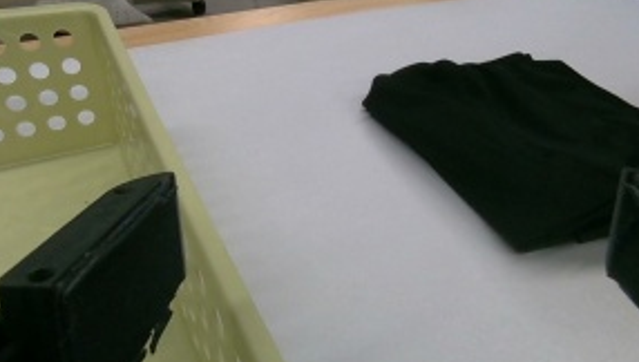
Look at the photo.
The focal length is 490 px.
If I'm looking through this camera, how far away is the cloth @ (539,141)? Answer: Looks like 29.1 centimeters.
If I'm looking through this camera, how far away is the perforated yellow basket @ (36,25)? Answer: Looks like 24.5 centimeters.
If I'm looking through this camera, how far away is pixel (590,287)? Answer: Looks like 22.4 centimeters.
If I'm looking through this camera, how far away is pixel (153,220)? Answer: Looks like 8.1 centimeters.
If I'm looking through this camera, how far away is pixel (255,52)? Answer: Looks like 40.5 centimeters.
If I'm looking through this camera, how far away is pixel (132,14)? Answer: Looks like 172.2 centimeters.
